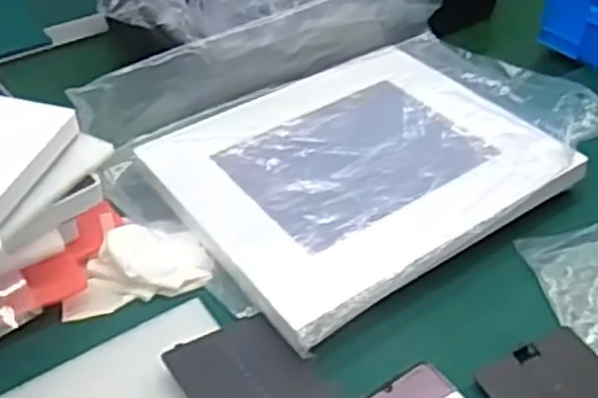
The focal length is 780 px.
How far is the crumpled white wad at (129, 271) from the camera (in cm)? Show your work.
Endpoints: (61, 305), (214, 264)
Physical size ≈ 12.1 cm
Size in the image = √((214 - 61)² + (305 - 264)²) = 158 px
Depth = focal length · physical size / size in the image = 780 · 12.1 / 158 = 59.7 cm
